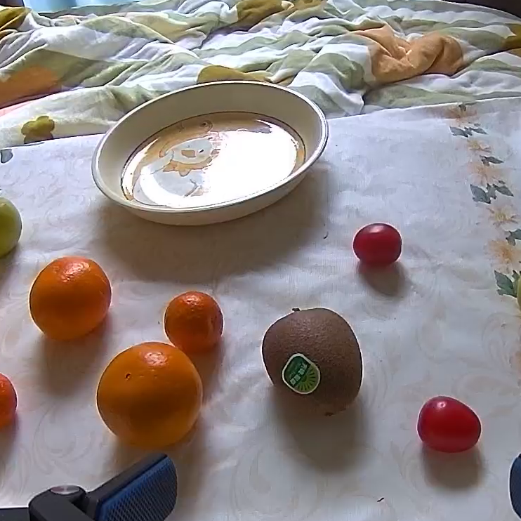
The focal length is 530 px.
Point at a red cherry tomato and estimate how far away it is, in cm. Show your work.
Position in the image: (449, 424)
Endpoints: (418, 419), (481, 432)
Apparent span = sqrt((481 - 418)^2 + (432 - 419)^2) = 64 px
Real span ≈ 3.5 cm
Depth = focal length * real span / apparent span = 530 * 3.5 / 64 = 29.0 cm
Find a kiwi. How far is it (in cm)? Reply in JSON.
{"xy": [312, 361], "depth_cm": 27.1}
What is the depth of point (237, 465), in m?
0.276
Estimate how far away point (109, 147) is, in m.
0.409
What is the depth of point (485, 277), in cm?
36.0
